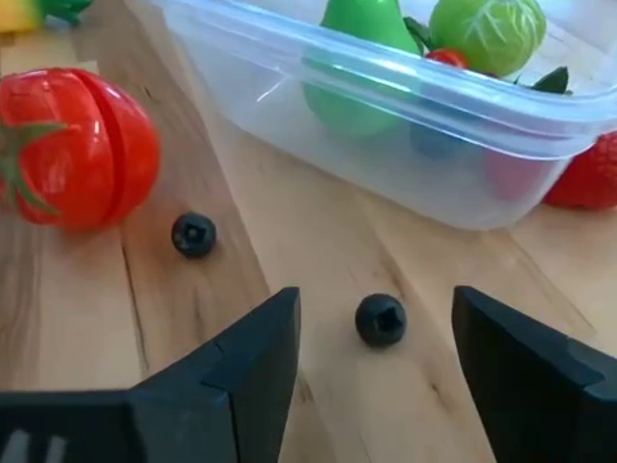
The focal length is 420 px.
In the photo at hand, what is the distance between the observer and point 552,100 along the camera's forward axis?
89mm

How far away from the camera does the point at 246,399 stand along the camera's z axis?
0.065 m

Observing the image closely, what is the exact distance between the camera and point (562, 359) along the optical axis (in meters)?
0.063

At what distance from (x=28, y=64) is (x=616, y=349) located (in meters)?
0.315

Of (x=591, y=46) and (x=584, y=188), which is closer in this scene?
(x=584, y=188)

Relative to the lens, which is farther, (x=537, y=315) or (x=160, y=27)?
(x=160, y=27)

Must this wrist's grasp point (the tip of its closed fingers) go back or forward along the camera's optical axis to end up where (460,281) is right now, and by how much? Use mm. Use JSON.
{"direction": "forward", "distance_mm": 29}

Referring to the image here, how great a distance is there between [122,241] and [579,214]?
0.173m

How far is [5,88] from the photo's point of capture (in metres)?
0.133

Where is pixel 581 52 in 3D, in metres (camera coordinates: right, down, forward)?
(0.159, -0.105, 0.229)

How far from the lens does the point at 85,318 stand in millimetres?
138

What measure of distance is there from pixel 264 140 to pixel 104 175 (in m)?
0.073

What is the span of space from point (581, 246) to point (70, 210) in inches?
6.87

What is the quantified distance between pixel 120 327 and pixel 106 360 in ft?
0.036

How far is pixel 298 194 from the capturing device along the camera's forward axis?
0.169 meters

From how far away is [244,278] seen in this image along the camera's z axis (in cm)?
14.4

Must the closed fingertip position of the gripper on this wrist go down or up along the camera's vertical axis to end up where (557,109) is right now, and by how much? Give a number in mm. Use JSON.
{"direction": "up", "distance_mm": 46}

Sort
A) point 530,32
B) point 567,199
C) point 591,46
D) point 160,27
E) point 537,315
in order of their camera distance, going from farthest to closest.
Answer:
point 160,27 → point 591,46 → point 530,32 → point 567,199 → point 537,315

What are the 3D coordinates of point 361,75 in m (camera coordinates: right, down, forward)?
(0.014, -0.041, 0.108)

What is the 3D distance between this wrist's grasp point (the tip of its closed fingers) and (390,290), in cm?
3.0

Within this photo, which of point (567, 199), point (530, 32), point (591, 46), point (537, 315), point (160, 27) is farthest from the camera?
point (160, 27)

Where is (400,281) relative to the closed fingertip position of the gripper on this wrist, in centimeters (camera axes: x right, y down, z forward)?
(1.2, -0.2, 3.1)

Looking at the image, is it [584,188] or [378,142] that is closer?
[584,188]

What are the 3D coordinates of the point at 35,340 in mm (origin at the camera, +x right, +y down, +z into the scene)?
(-84, 34, 135)

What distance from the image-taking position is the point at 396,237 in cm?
15.1

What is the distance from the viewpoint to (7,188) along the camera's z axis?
0.458 feet

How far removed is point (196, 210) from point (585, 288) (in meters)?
0.143
